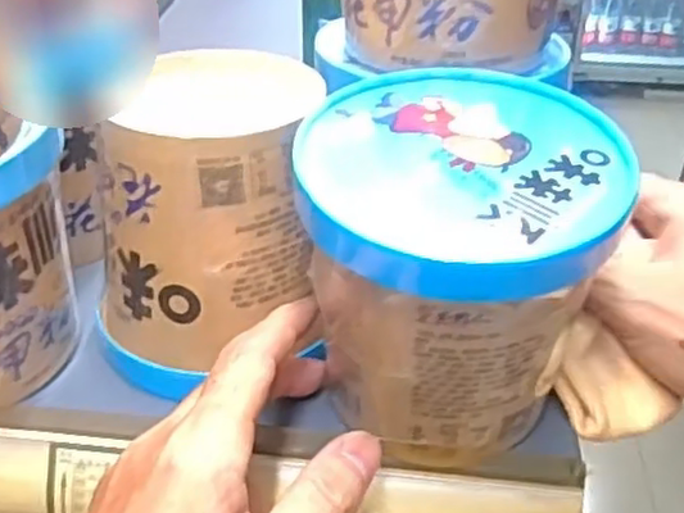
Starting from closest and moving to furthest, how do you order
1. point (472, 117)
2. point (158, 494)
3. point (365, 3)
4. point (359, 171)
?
point (158, 494)
point (359, 171)
point (472, 117)
point (365, 3)

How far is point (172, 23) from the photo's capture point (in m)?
1.11

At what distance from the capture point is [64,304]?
14.16 inches

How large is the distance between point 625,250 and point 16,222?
0.26 m

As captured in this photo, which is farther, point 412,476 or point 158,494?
point 412,476

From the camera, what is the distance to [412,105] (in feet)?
1.04

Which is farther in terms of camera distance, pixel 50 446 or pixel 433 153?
pixel 50 446

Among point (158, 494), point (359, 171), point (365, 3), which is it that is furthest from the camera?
point (365, 3)

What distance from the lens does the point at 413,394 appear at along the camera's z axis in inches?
11.92

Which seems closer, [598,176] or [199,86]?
[598,176]

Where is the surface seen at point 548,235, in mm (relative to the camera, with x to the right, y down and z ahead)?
(64, -7, 263)

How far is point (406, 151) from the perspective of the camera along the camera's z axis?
11.48 inches

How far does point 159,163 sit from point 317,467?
0.409 feet

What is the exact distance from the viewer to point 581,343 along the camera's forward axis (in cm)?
36.6

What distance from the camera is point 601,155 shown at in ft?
0.96

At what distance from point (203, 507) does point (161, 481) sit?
1.6 centimetres

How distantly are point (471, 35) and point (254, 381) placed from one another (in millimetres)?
166

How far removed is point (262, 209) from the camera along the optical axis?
1.065ft

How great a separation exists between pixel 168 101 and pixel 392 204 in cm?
10.4

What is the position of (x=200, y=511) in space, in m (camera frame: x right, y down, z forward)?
(-0.041, 0.075, 0.248)

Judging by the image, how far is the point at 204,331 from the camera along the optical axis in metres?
0.34

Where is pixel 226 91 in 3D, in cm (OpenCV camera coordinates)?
(-4.6, -6.5, 33.5)

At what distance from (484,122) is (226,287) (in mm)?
118
